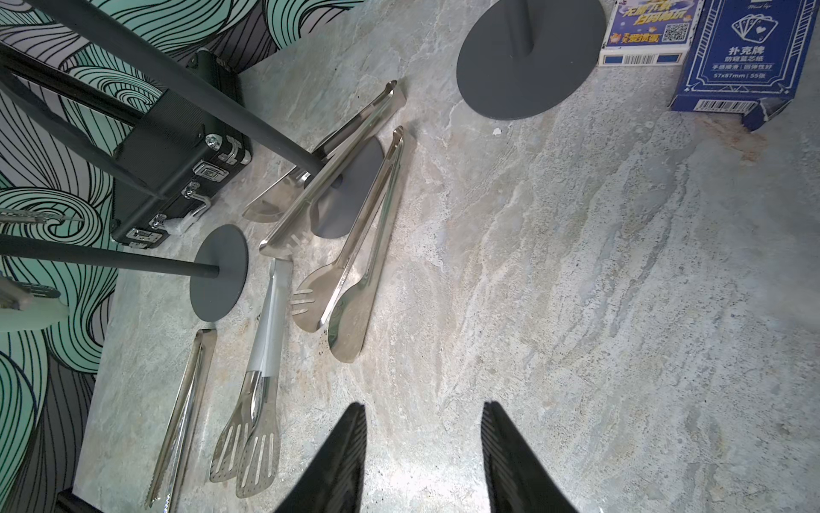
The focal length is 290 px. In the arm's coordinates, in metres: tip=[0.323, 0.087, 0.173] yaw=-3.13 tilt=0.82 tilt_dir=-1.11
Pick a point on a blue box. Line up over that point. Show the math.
Blue box: at (753, 36)
Going straight down, the gripper lands at: (502, 367)
Offset right in the picture ~ 0.190 m
Offset up in the picture ~ 0.220 m
Picture right, in the arm's axes = (cos(yaw), sin(yaw)) = (cos(-3.13), sin(-3.13)) = (-1.000, -0.012)
Picture up, in the arm's axes = (-sin(yaw), cos(yaw)) = (0.012, -1.000)
Move = offset right * picture right + offset up * picture up = 0.190 * (-1.000, -0.012) + 0.220 * (0.012, -1.000) = (-0.187, -0.222) m
Goal = tip + move = (0.323, 0.087) + (-0.187, -0.222) = (0.136, -0.135) m
Distance to move = sqrt((-0.187)**2 + (-0.222)**2) = 0.290 m
Lined up already (within 0.02 m)? 0.290 >= 0.02, so no
